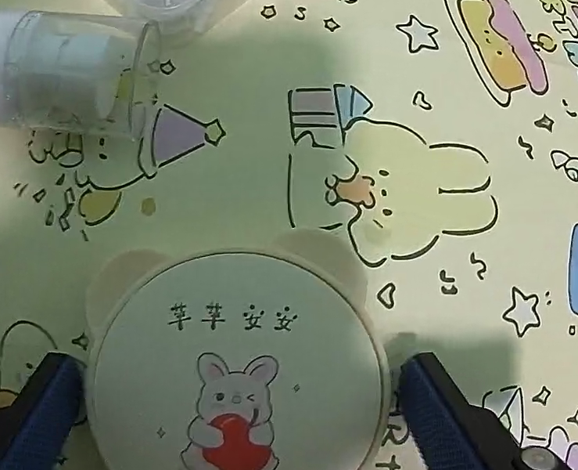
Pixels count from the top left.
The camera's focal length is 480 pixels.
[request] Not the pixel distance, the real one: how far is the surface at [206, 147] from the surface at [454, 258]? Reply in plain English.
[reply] Best guess: 7.6 cm.
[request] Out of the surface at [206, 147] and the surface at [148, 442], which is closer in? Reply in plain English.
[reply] The surface at [148, 442], by the look of it.
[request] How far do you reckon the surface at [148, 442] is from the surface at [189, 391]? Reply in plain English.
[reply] 1.7 cm
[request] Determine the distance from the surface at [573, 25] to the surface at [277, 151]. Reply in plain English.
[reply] About 12.7 cm, straight-line.
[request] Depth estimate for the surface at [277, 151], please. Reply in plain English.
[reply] The camera is 13.1 cm from the surface at [277, 151].
